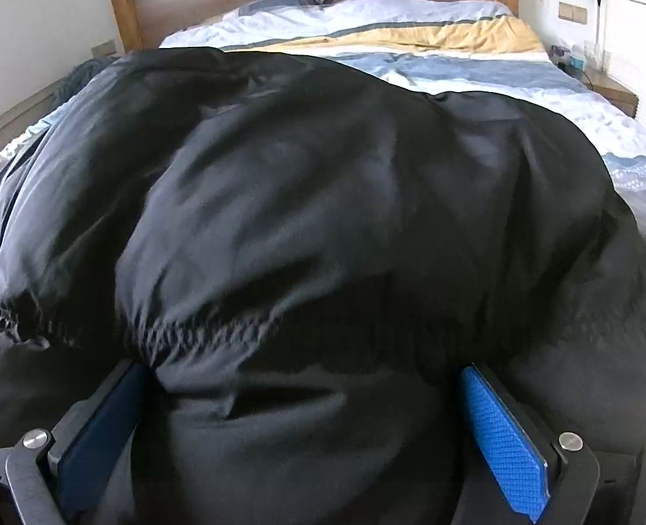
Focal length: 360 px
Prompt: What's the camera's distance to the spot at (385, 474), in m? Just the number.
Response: 0.084

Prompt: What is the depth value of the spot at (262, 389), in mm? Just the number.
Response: 87

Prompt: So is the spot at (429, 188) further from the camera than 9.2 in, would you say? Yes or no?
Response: no

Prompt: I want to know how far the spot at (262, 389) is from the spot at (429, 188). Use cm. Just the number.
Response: 7.6

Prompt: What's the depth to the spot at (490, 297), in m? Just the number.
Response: 0.105

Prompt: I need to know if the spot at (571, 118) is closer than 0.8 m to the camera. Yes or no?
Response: yes

